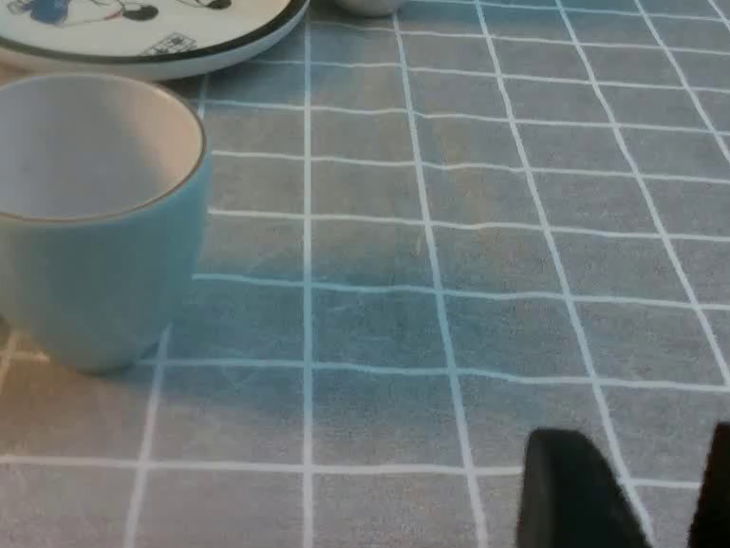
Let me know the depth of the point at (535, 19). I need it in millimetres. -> 478 millimetres
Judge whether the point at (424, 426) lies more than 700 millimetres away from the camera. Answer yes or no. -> no
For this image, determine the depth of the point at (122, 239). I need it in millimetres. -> 218 millimetres
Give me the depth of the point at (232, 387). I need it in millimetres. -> 273 millimetres
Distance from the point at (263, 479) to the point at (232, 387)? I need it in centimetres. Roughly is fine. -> 3 centimetres
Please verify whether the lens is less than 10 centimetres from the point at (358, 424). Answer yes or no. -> no
